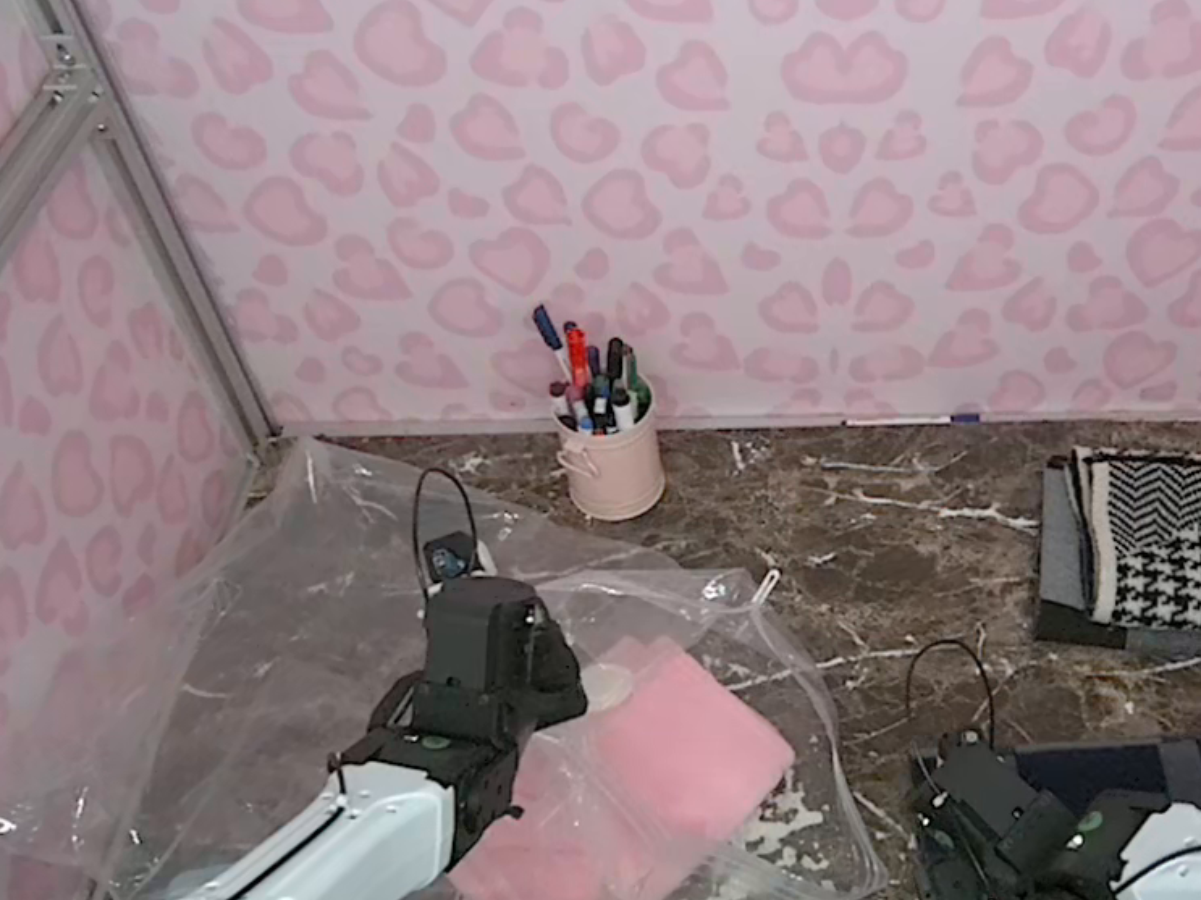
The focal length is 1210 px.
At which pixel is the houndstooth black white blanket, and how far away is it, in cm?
(1179, 540), 106.3 cm
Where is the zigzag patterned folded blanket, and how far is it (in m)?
(1116, 492), 1.089 m
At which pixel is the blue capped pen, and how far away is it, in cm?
(542, 322), 108.6 cm
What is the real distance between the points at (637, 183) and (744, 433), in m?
0.277
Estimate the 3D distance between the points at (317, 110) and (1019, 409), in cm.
72.0
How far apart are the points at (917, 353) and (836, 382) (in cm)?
8.8
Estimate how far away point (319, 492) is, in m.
1.158
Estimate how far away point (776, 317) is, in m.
1.179
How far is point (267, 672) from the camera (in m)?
1.053
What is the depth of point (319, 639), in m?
1.069
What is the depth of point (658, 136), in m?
1.036
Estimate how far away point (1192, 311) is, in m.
1.177
